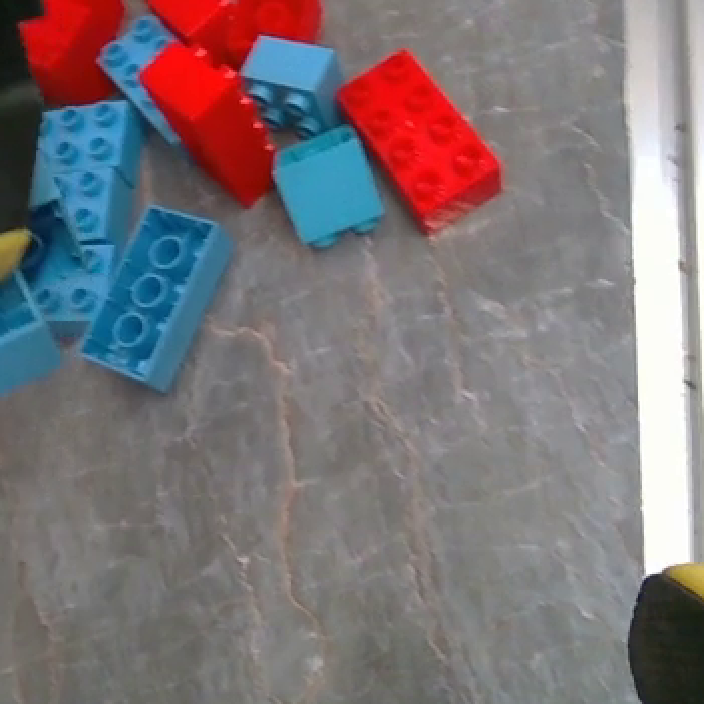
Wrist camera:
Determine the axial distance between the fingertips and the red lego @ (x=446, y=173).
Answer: ~197 mm
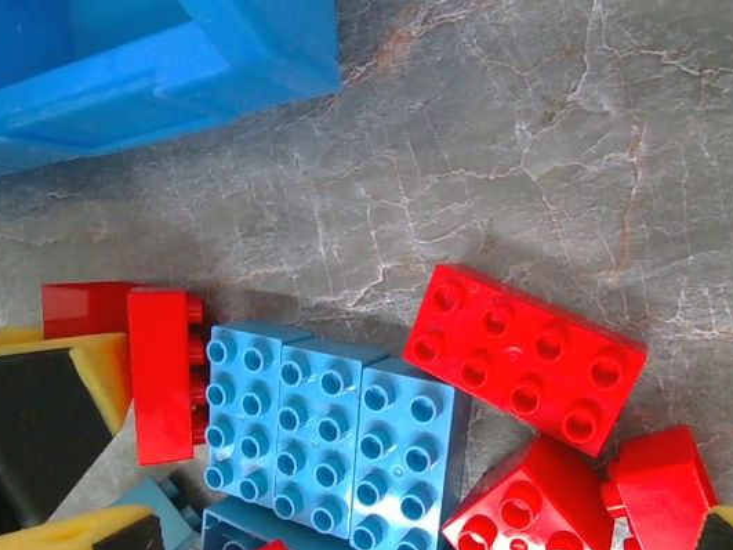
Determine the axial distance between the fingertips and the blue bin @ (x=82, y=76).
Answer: ~102 mm
